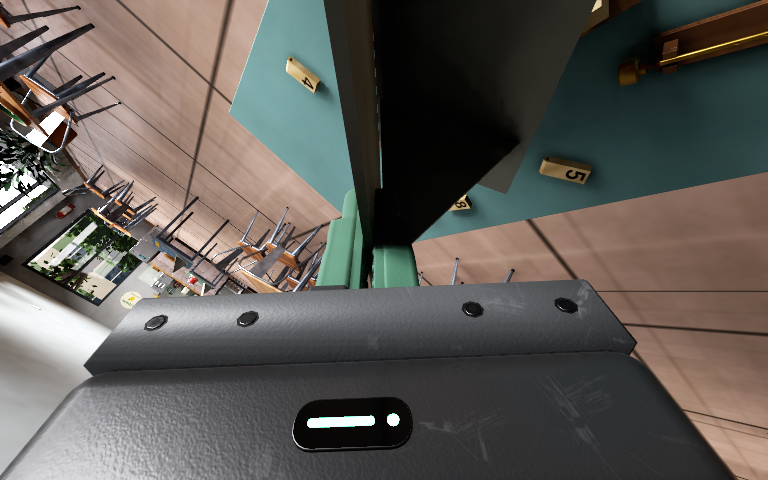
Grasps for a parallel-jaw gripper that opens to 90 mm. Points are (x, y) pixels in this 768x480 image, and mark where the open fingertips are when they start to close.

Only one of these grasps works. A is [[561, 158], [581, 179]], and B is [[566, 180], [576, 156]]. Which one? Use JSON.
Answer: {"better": "B", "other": "too_narrow"}

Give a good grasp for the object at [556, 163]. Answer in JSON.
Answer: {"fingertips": [[554, 180], [576, 153]]}

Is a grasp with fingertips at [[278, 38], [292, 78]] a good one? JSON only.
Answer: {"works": false, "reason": "slips"}

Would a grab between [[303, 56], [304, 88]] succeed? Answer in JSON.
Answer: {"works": true}

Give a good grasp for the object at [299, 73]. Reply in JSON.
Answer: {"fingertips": [[285, 63], [322, 90]]}

